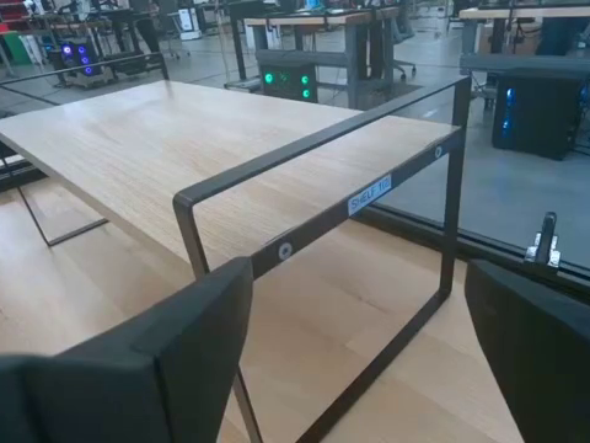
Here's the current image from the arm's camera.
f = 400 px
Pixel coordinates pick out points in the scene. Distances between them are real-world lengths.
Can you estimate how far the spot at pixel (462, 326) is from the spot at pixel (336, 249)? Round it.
6 inches

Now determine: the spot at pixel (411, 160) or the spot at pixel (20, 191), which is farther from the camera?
the spot at pixel (20, 191)

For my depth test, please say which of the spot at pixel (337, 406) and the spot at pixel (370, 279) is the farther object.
the spot at pixel (370, 279)

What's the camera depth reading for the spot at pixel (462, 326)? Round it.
12 inches

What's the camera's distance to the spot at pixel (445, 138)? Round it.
10 inches

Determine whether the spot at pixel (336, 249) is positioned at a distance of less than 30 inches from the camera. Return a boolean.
true

